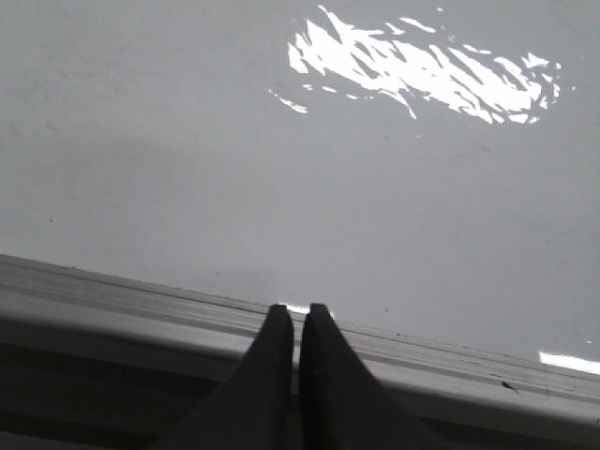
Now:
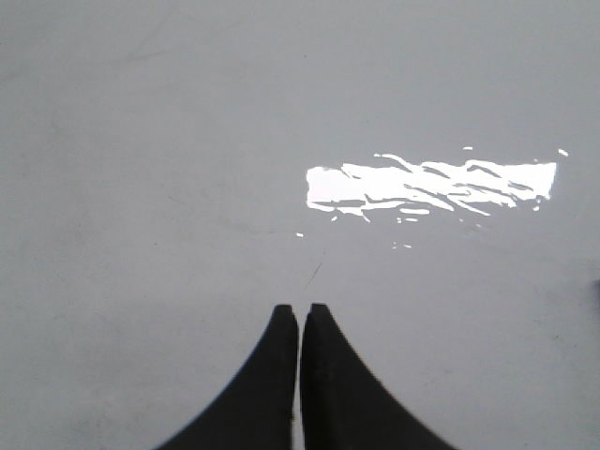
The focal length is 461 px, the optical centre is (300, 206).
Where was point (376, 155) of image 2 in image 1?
out of view
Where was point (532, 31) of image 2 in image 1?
out of view
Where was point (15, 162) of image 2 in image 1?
out of view
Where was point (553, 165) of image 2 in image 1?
out of view
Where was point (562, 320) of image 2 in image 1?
out of view
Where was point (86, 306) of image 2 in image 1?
out of view
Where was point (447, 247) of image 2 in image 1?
[530, 13]
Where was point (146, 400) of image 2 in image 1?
[118, 88]
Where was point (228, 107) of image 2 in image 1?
out of view
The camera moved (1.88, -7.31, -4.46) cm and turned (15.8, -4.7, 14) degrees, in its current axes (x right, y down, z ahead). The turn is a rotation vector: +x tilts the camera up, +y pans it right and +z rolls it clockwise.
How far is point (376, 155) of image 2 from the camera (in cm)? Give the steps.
Match in image 1: out of view, so can't triangulate
Depth ≈ 27.5 cm
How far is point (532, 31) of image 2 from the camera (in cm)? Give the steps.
Match in image 1: out of view, so can't triangulate
Depth ≈ 30.9 cm
